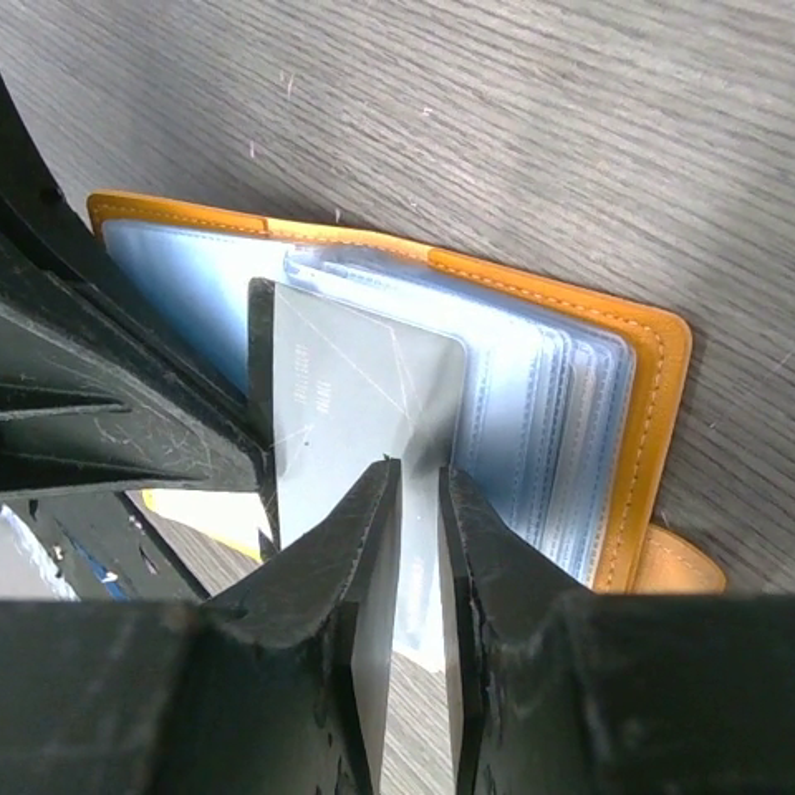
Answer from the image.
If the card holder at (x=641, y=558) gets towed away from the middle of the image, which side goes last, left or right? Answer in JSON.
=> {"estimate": "left"}
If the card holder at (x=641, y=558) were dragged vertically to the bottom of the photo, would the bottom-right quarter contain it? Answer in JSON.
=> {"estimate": "yes"}
